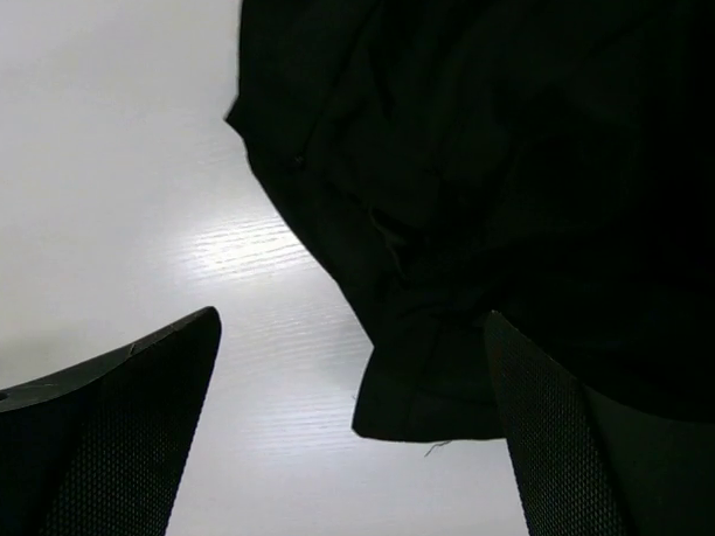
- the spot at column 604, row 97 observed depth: 24.0 cm
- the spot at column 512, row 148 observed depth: 25.5 cm
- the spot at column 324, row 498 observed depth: 34.4 cm
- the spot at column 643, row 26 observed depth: 23.8 cm
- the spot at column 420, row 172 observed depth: 27.4 cm
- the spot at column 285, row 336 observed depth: 33.2 cm
